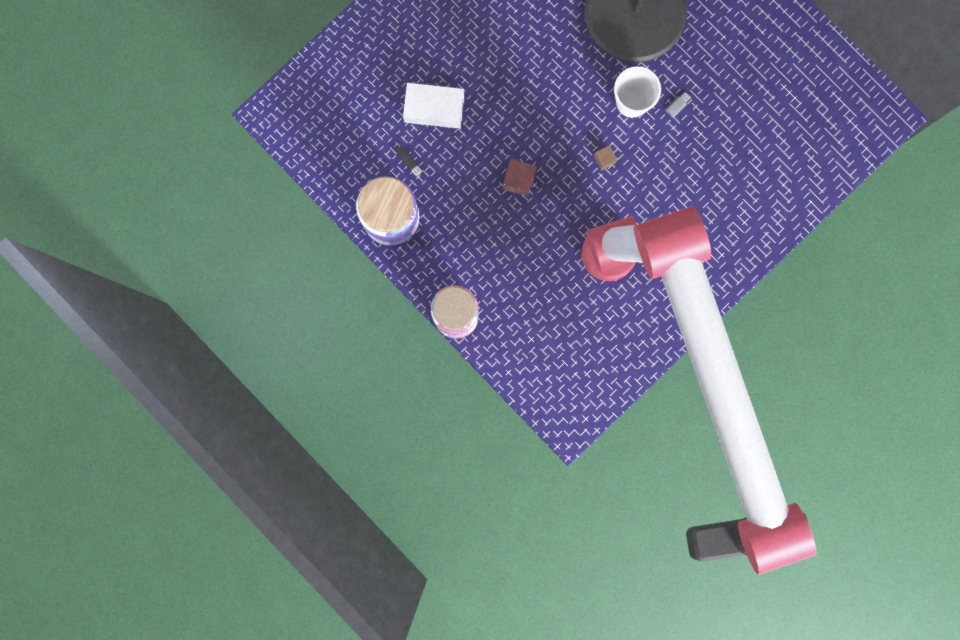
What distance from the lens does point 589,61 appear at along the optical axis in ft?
7.209

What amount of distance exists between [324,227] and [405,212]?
34.73 inches

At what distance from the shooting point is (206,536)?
9.351 feet

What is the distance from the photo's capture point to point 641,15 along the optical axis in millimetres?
2185

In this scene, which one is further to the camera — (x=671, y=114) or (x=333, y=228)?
(x=333, y=228)

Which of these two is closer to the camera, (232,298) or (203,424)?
(203,424)

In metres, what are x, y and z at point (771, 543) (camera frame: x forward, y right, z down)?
(1.597, 0.327, 0.251)

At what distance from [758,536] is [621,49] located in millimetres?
882

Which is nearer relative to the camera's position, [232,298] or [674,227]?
[674,227]

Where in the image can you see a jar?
(455, 311)

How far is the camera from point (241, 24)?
293.1 cm

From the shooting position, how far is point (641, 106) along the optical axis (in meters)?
2.188

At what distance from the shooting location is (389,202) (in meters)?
2.043

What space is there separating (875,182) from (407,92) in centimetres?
118.9

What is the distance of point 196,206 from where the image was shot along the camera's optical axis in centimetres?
290.2

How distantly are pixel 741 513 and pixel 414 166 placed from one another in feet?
3.647

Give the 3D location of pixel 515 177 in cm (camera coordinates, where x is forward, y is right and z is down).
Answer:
(214.2, 5.3, -21.4)

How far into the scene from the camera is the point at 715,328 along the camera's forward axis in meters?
1.586
